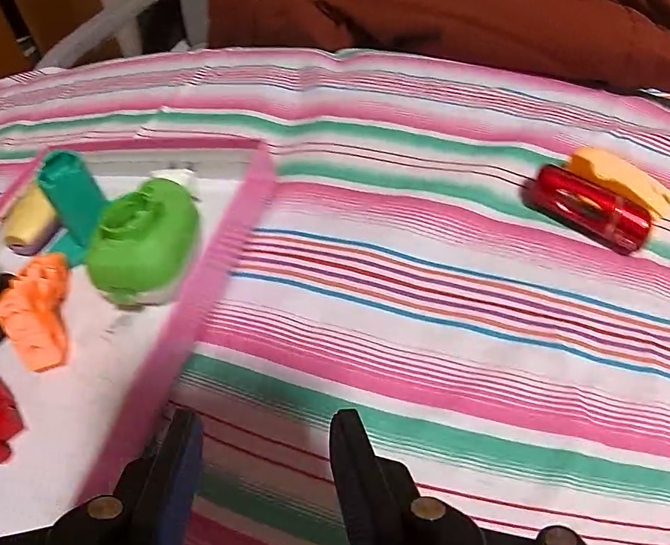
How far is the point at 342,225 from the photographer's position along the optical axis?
0.23m

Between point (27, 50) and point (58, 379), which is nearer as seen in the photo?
point (58, 379)

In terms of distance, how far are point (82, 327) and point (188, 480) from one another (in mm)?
148

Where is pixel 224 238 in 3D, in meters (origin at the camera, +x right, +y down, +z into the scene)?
(-0.050, -0.016, 0.201)

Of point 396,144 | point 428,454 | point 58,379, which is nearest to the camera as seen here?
point 428,454

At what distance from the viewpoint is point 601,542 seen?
0.419 ft

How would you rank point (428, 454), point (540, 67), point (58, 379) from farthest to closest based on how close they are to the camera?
point (540, 67), point (58, 379), point (428, 454)

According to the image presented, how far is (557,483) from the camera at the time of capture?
14.5cm

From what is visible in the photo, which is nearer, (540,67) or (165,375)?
(165,375)

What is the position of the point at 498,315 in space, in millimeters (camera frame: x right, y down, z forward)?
(73, 18, 193)

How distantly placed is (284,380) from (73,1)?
4.700 ft

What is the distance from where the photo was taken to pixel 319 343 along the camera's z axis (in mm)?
190

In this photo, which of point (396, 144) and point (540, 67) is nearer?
point (396, 144)

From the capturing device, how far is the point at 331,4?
1.216 feet

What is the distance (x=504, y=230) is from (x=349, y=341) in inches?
4.03

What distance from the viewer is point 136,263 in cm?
18.3

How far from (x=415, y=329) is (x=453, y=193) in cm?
8.6

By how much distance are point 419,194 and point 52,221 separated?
0.22m

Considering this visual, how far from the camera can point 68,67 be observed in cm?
60.3

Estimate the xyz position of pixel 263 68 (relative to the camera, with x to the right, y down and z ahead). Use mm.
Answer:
(-55, -173, 356)

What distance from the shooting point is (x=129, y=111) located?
0.35 metres

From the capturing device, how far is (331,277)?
0.689 feet

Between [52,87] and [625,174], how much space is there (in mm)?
572
